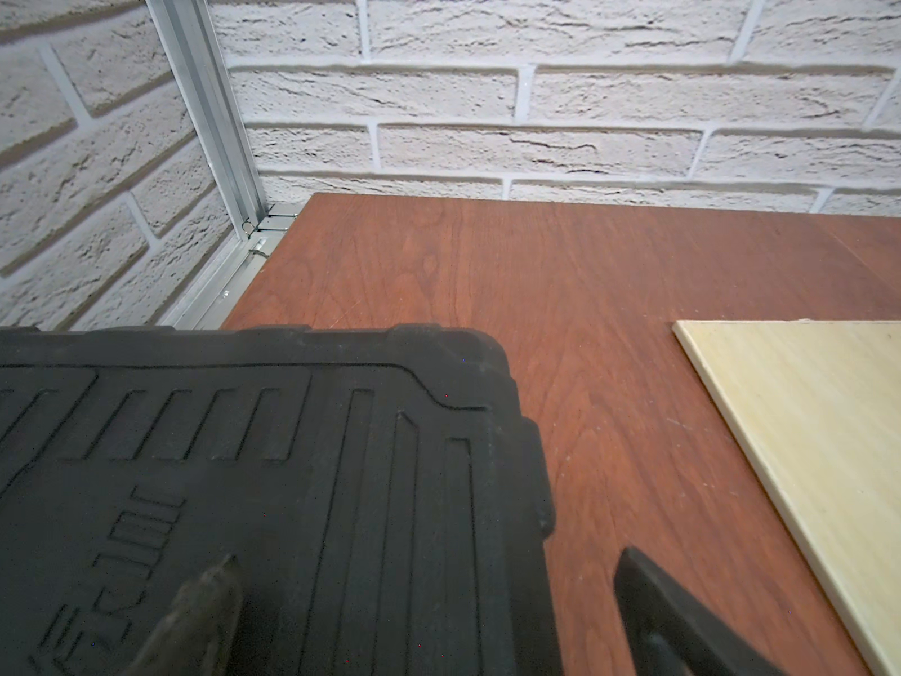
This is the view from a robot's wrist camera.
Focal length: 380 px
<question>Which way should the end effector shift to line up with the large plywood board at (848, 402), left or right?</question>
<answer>right</answer>
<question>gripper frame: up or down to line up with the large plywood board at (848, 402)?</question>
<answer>down</answer>
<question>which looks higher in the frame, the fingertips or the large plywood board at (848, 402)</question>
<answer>the large plywood board at (848, 402)</answer>
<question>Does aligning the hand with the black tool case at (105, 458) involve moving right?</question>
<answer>nope</answer>
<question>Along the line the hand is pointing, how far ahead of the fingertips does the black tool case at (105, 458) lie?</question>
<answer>36mm</answer>
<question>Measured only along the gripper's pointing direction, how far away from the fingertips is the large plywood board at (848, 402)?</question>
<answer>125mm</answer>
